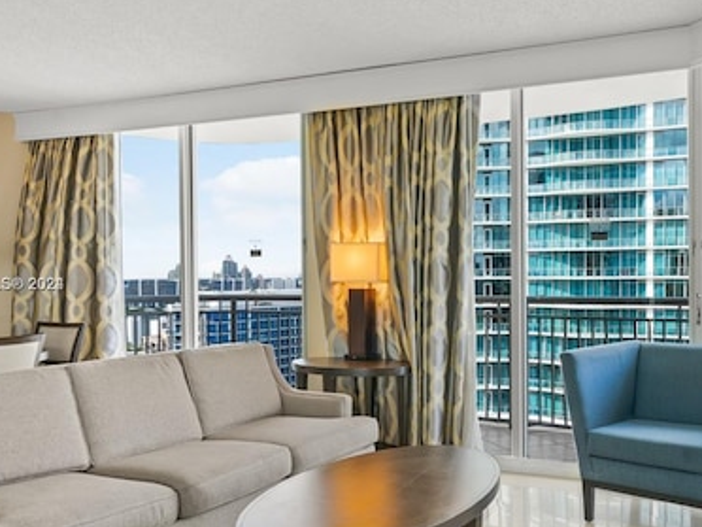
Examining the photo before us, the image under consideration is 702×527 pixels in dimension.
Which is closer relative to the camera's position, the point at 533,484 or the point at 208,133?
the point at 533,484

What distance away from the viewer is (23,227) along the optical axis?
20.1ft

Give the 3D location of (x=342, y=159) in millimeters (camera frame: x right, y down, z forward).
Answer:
(-46, -696, 4888)

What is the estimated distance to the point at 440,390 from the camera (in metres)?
4.39

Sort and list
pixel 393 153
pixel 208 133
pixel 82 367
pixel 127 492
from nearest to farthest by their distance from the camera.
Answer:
pixel 127 492 → pixel 82 367 → pixel 393 153 → pixel 208 133

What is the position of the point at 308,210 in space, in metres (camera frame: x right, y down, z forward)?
(-0.29, -0.37, 5.12)

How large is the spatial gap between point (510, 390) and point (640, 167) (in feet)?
5.05

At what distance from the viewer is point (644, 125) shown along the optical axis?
158 inches

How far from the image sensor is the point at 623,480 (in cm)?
315

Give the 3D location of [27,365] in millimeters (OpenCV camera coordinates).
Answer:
(-1769, 567, 4162)

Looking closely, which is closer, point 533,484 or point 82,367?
point 82,367

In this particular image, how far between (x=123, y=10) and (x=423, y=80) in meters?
1.76

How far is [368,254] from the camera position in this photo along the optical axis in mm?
4505

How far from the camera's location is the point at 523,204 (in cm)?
432

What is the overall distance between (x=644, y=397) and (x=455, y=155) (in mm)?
1843

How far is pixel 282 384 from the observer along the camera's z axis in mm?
4060

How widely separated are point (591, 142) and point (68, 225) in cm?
412

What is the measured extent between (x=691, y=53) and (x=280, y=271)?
3.16 metres

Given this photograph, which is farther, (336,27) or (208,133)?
(208,133)

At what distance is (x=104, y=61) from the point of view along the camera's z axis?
4656mm

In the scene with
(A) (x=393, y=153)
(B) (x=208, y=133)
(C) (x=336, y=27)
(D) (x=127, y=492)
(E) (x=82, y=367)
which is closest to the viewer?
(D) (x=127, y=492)

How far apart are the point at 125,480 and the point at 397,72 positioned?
2965 mm

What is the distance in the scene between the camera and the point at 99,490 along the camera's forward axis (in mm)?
2560
